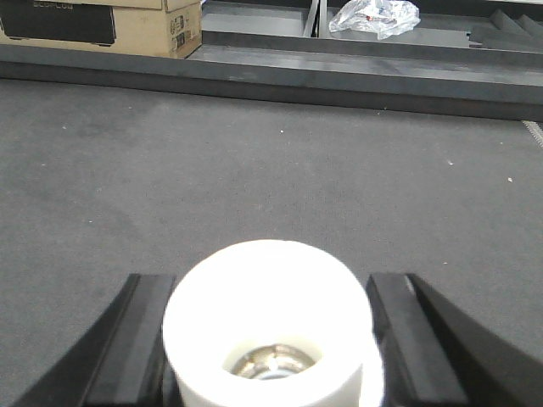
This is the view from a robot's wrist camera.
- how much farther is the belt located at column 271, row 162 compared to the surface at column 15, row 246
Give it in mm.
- 178mm
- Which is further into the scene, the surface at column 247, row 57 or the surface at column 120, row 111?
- The surface at column 247, row 57
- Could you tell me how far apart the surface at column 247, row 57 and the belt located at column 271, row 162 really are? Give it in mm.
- 447mm
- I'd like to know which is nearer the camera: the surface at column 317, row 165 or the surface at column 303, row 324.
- The surface at column 303, row 324
